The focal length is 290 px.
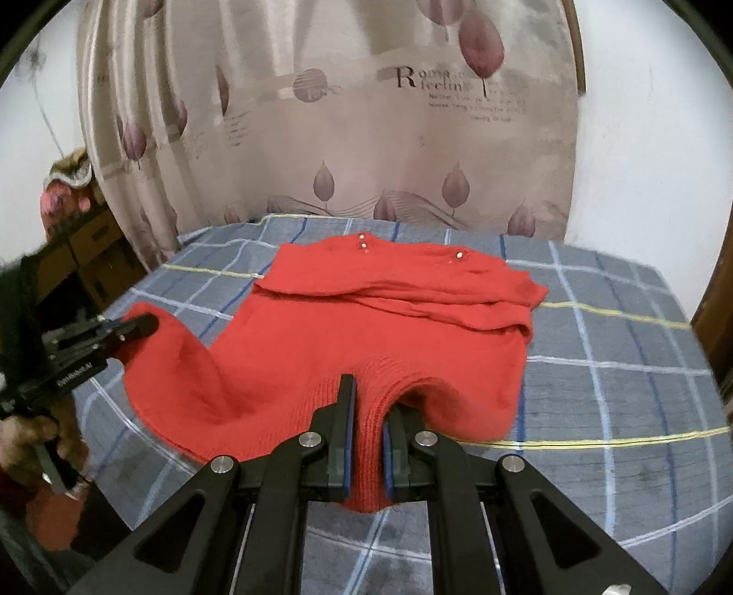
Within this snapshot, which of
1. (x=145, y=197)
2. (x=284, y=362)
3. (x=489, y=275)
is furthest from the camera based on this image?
(x=145, y=197)

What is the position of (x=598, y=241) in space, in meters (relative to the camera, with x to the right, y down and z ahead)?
(0.470, -0.120, 0.433)

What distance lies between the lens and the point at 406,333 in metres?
0.329

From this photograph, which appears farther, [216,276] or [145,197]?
[145,197]

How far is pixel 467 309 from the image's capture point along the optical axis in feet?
1.120

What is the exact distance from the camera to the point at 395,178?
52.5 cm

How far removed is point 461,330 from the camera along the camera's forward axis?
1.058 ft

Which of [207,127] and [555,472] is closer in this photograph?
[555,472]

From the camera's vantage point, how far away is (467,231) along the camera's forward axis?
0.534 metres

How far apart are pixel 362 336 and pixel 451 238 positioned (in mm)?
286

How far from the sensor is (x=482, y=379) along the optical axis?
0.262m

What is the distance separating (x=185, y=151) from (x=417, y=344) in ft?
2.495

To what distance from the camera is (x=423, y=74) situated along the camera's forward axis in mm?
353

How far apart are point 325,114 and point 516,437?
60.0 centimetres

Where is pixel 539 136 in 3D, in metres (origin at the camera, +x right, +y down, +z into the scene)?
(0.296, -0.281, 0.371)

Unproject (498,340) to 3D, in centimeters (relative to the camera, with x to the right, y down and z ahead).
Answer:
(15.0, 4.8, 29.8)

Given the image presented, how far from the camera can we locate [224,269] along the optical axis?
52.0 cm

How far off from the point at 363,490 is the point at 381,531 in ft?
0.456

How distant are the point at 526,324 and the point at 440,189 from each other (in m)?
0.318

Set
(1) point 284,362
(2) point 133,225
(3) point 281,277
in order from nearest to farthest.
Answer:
(1) point 284,362 → (3) point 281,277 → (2) point 133,225

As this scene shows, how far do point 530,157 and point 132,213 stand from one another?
1.306 meters

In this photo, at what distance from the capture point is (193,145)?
22.43 inches

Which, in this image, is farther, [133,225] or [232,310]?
[133,225]
